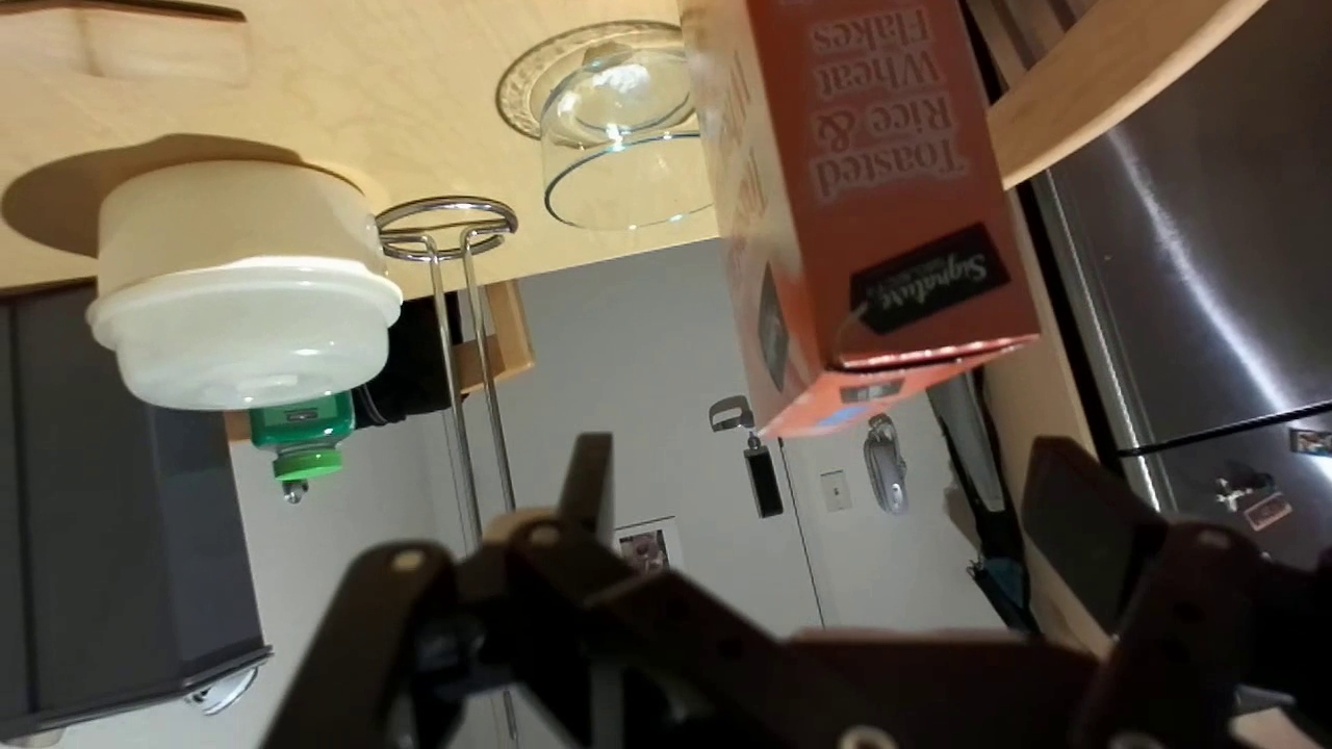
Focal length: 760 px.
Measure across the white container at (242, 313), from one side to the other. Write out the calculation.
Real span ≈ 18.9 cm
Edge pixels: (245, 162), (245, 408)
Span in pixels = 408 − 162 = 246 px
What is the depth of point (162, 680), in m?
0.594
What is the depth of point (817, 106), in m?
0.174
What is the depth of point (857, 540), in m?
2.205
